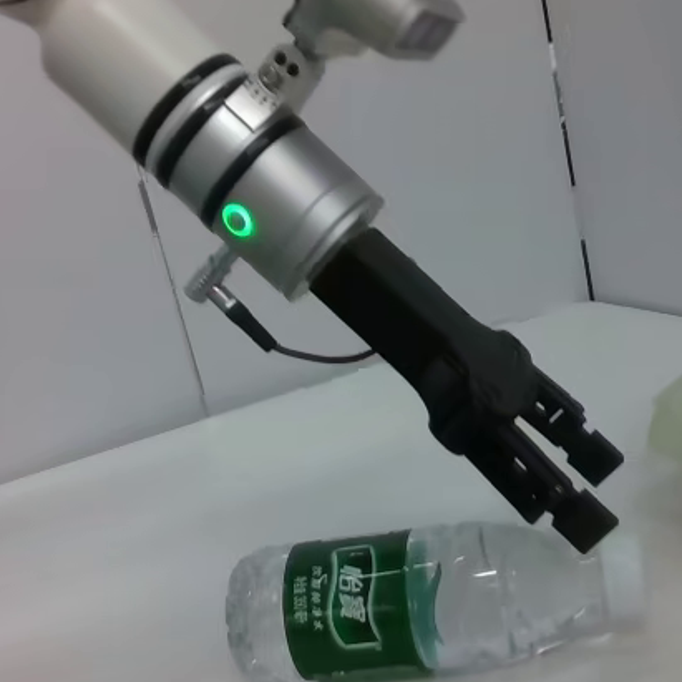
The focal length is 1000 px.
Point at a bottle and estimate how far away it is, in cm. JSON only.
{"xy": [468, 596], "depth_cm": 40.9}
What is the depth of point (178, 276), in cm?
86.1
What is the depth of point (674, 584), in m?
0.455
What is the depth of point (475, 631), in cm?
41.2
